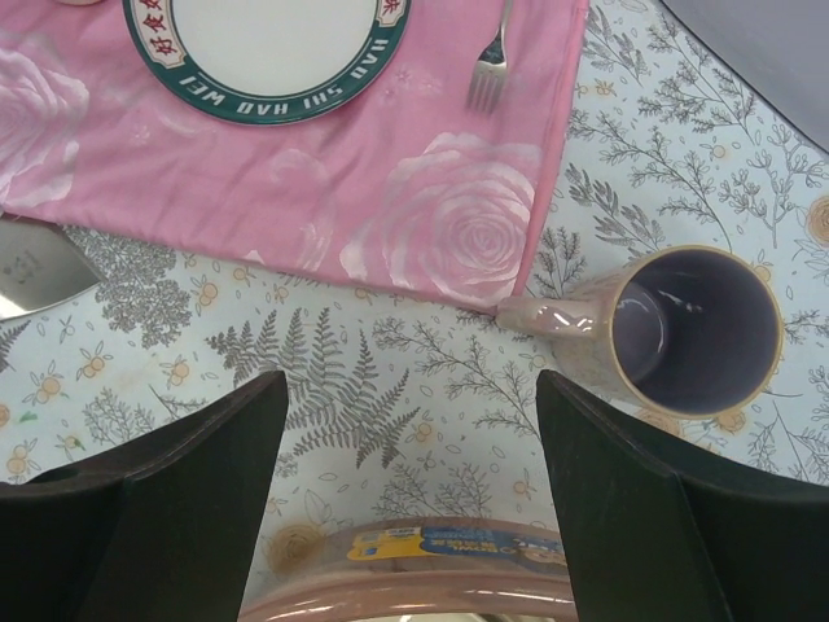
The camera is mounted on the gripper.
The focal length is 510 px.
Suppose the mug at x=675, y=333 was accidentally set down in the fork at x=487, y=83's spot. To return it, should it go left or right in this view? right
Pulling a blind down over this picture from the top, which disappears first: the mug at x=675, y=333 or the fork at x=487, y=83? the fork
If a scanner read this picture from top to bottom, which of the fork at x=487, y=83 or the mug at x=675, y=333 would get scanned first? the fork
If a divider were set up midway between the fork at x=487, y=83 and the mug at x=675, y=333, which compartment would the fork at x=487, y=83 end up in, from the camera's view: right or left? left
